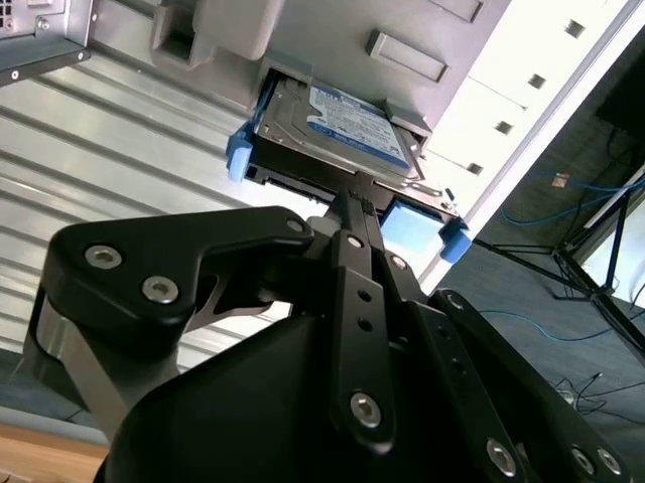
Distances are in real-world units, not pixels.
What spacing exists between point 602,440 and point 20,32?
32.4 cm

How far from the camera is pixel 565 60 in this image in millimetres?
293

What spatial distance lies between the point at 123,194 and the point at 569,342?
1.80 meters

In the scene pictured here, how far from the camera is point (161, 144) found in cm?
32.9

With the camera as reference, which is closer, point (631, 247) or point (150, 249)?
point (150, 249)

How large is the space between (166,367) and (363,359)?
37 mm

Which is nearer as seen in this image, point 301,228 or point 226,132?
point 301,228

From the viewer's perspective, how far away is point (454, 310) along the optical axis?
0.11m

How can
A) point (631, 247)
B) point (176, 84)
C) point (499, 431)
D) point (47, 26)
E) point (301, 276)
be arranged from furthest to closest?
point (631, 247) > point (176, 84) > point (47, 26) > point (301, 276) > point (499, 431)

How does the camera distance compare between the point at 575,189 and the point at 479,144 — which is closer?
the point at 479,144

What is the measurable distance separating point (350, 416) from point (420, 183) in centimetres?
15.3

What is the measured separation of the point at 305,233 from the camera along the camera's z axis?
11.8 cm

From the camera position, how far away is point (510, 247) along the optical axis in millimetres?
1343

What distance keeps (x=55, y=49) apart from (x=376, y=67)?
0.21 m

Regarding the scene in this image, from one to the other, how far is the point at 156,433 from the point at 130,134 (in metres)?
0.32

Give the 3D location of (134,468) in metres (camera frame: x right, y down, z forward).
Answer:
(-0.024, 0.029, 0.050)

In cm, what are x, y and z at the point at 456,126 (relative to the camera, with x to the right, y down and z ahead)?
(10.8, -9.1, 32.0)

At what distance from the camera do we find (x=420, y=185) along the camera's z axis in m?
0.20

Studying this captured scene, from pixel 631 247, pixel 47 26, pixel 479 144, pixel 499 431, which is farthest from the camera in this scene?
pixel 631 247

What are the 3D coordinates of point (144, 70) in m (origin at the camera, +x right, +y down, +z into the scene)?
(-0.133, -0.127, 0.298)

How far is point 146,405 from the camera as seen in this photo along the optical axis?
2.28 inches

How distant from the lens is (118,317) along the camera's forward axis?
2.70 inches

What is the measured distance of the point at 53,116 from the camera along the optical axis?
1.038ft
